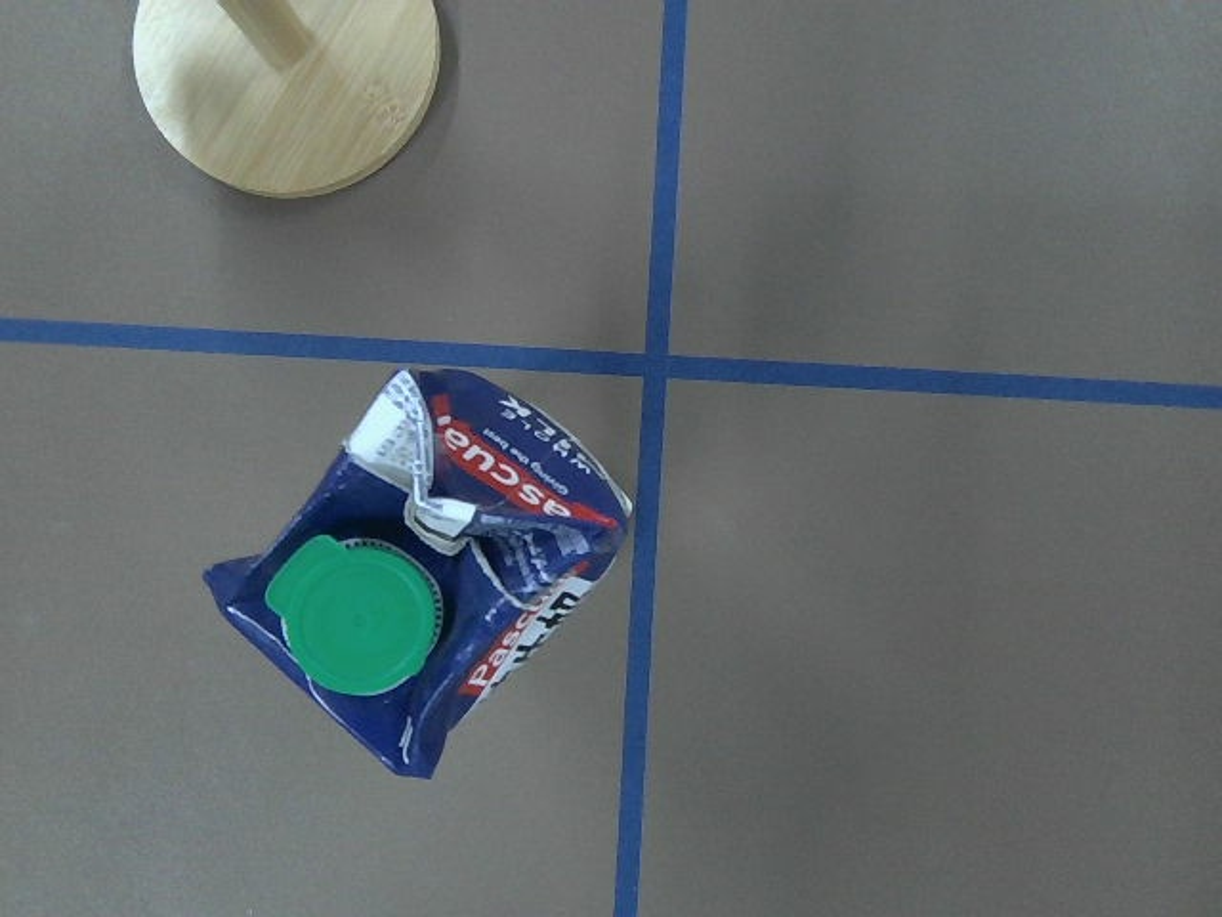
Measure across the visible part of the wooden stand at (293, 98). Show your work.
Physical span ≈ 12.1 cm
Edges: (144, 98), (430, 98)
Apparent span = 430 - 144 = 286 px
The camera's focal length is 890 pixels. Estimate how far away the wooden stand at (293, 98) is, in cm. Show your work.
Distance = focal length · physical span / apparent span = 890 · 12.1 / 286 = 37.7 cm
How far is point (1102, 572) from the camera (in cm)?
38.7
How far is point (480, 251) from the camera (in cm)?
38.5
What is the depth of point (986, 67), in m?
0.39
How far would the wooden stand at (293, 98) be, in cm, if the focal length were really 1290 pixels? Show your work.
Distance = focal length · physical span / apparent span = 1290 · 12.1 / 286 = 54.6 cm
